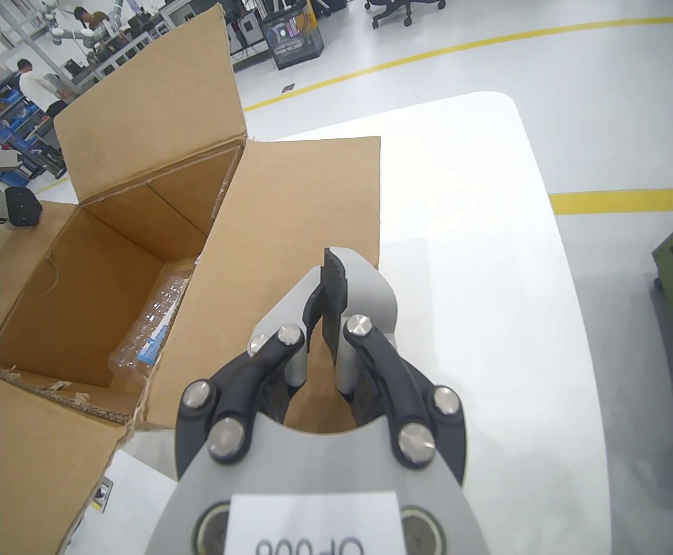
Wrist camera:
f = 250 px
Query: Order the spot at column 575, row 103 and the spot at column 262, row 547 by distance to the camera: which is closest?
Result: The closer one is the spot at column 262, row 547.
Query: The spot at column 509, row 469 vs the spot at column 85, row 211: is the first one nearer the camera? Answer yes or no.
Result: Yes
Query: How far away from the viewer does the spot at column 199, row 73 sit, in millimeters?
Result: It's roughly 221 millimeters from the lens.
